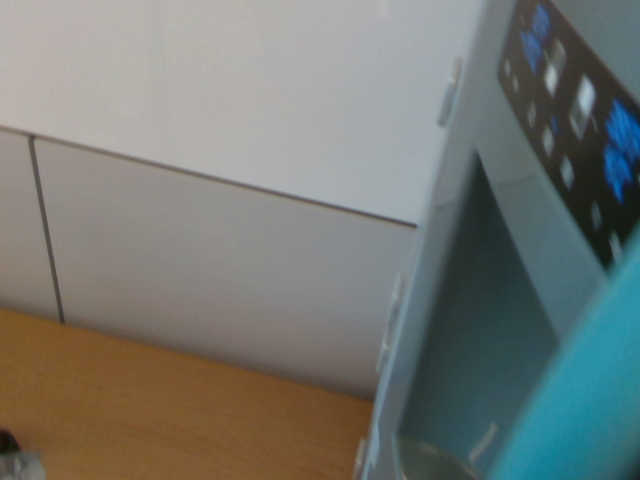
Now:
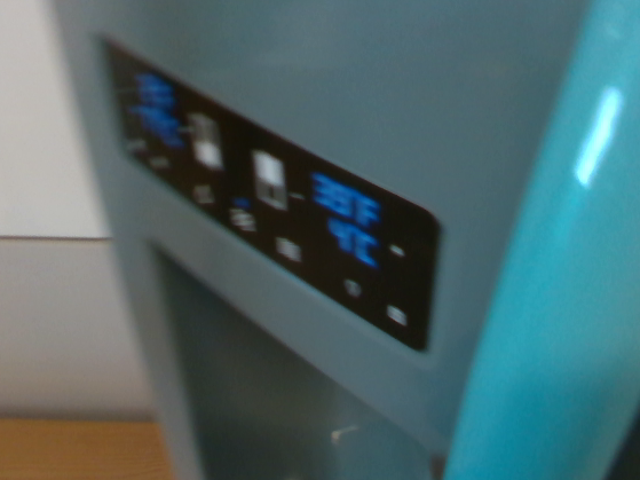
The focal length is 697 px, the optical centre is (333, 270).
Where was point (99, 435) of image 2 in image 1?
[214, 368]
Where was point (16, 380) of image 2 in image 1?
[152, 303]
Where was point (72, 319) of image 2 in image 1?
[223, 254]
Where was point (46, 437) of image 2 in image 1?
[167, 359]
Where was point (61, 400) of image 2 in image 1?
[184, 330]
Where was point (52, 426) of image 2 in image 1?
[172, 352]
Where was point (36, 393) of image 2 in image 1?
[164, 318]
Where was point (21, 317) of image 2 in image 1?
[178, 244]
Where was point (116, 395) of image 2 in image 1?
[235, 336]
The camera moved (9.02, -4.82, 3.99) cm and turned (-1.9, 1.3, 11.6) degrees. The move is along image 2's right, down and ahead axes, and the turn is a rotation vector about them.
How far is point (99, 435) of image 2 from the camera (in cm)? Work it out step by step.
In image 1: (214, 368)
Lens distortion: small
With the camera's turn undone = (214, 368) rotated by (1.9, -1.3, -11.6) degrees = (218, 368)
Parallax in x = 218 - 99 = 119 px
Pixels from centre = 218 - 333 = -115 px
Depth = (focal length × move right - pixels from centre × move ahead) / parallax = (697 × 9.02 - (-115) × 3.99) / 119 = (6286.94 - (-458.85)) / 119 = 6745.79 / 119 = 56.7 cm
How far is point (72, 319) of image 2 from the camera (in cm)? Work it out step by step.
In image 1: (223, 254)
Lens distortion: small
With the camera's turn undone = (223, 254) rotated by (1.9, -1.3, -11.6) degrees = (203, 255)
Parallax in x = 203 - 72 = 131 px
Pixels from centre = 203 - 333 = -130 px
Depth = (focal length × move right - pixels from centre × move ahead) / parallax = (697 × 9.02 - (-130) × 3.99) / 131 = (6286.94 - (-518.7)) / 131 = 6805.64 / 131 = 52.0 cm
